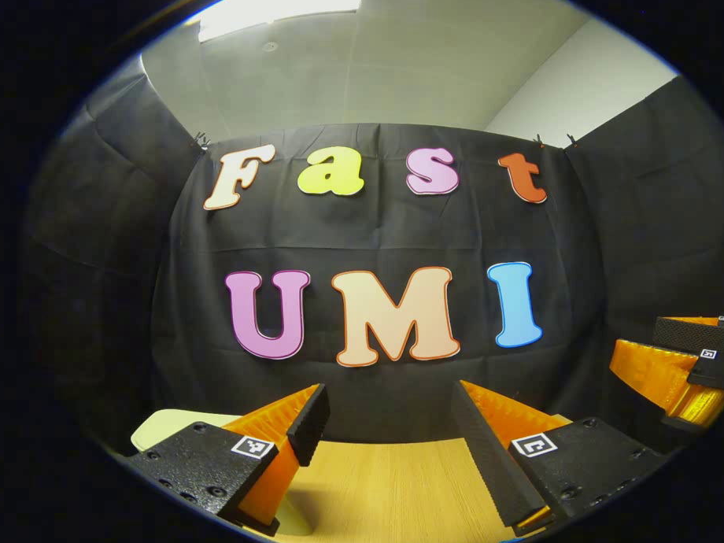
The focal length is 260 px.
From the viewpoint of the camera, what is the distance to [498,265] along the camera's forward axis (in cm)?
63.9

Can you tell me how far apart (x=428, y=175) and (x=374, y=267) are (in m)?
0.386

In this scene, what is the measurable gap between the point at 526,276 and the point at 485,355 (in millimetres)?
286

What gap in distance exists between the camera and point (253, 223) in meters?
0.746

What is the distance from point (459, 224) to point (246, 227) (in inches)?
26.14

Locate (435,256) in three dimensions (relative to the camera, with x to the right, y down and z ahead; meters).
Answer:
(0.204, -0.049, 0.676)

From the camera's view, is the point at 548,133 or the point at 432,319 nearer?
the point at 432,319

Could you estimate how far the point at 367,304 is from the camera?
2.186 ft

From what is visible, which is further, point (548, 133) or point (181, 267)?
point (548, 133)

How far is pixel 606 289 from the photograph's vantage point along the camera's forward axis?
52.0cm

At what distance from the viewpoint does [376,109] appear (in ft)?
5.525

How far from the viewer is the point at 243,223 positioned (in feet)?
2.456

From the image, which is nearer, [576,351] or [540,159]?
[576,351]

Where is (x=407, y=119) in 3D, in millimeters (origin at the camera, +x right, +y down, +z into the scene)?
(337, -1488, 1766)

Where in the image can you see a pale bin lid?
(162, 430)

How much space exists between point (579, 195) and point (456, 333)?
0.784 m

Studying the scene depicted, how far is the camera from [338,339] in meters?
0.661

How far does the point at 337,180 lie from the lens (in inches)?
30.28
